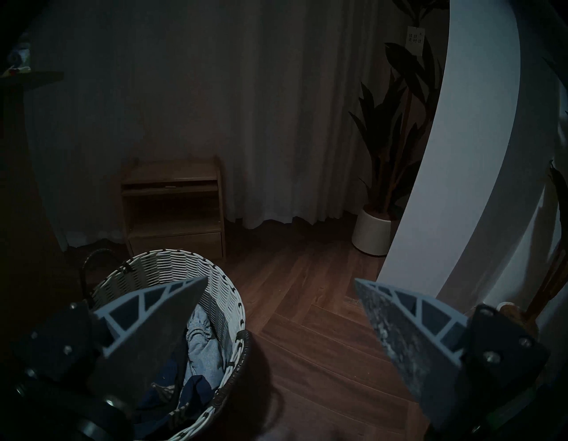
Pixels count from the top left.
Give me the depth of the spot at pixel 95,86.

~734 mm

What's the depth to the spot at pixel 459,254?

~473 mm

The spot at pixel 442,205 nearer to the lens than the spot at pixel 103,161?

yes

distance camera the spot at pixel 184,179

~845 mm

Give me the direct distance from the spot at pixel 442,205 to the spot at pixel 184,179.

~875 mm

How distant is the spot at pixel 459,254 from the spot at pixel 324,286?

~531 mm

